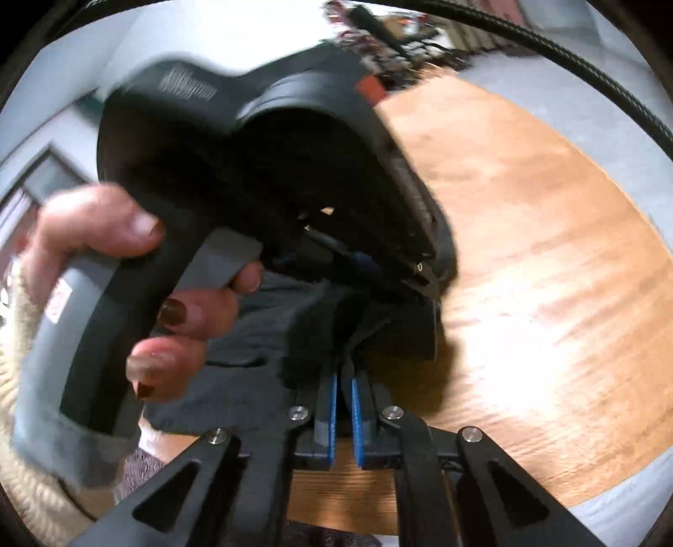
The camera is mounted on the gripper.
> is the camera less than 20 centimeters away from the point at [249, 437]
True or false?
True.
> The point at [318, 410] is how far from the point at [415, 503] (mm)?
48 millimeters.
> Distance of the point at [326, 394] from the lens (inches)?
3.7 inches.
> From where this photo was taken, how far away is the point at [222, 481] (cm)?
5.2 centimeters.
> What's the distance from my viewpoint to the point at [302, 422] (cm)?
7.6 centimeters.
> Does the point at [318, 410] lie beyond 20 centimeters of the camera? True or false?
False.
